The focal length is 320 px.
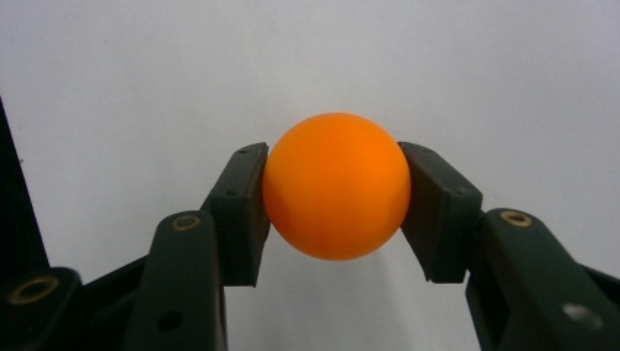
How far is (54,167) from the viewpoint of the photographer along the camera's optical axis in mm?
173

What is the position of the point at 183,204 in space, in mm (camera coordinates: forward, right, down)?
(164, -65, 14)

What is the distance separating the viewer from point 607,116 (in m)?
0.149

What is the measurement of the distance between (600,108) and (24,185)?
30.2 centimetres

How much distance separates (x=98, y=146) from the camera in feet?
0.565

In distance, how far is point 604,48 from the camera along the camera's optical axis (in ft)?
0.500

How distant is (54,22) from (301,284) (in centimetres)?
20.5

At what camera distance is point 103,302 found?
0.065 meters

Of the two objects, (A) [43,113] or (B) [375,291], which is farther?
(A) [43,113]

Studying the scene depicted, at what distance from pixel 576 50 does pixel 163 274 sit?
0.658ft

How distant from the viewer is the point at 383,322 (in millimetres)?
149

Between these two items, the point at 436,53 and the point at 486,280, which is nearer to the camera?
the point at 486,280

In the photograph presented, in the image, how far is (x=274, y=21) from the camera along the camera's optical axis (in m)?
0.170

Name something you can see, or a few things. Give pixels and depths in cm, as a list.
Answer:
- white table sheet [145, 88]: 17.3 cm
- orange ball [335, 185]: 8.4 cm

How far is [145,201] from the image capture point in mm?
166

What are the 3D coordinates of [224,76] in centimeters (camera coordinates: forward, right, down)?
(17.0, -4.5, -5.3)

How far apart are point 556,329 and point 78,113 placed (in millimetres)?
218
